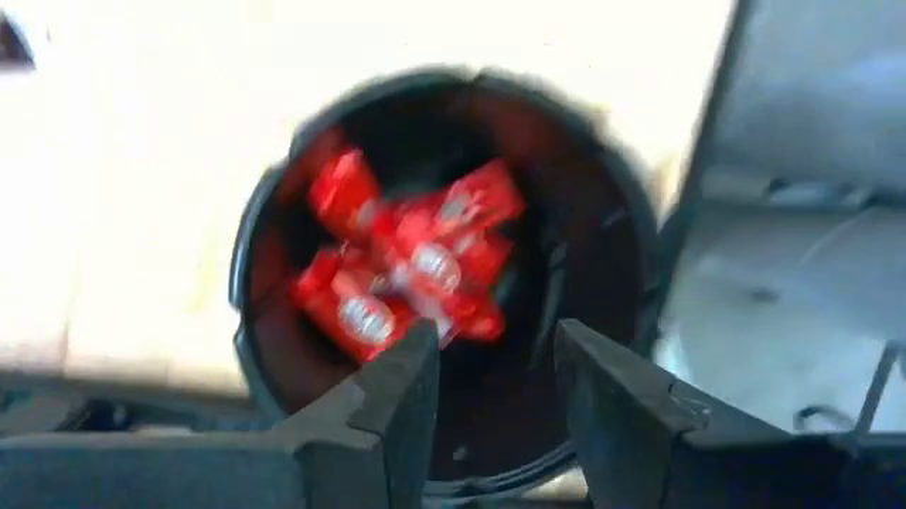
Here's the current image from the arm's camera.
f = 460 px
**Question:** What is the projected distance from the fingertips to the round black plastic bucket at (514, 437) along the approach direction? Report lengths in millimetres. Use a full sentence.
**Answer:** Moving straight along its axis, the tool tip reaches the level of the round black plastic bucket at (514, 437) after 76 millimetres.

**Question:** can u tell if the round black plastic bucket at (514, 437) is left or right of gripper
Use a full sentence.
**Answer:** The side of the gripper that the round black plastic bucket at (514, 437) is on is the right.

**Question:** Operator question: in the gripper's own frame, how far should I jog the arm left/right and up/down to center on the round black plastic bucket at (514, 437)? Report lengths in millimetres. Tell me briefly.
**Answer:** Go 16 millimetres right and 96 millimetres down.

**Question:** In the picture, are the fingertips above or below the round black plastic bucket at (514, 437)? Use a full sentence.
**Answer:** In the picture, the fingertips are above the round black plastic bucket at (514, 437).

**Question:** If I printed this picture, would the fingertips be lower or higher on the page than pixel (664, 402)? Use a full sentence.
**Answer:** The fingertips are higher in the picture.

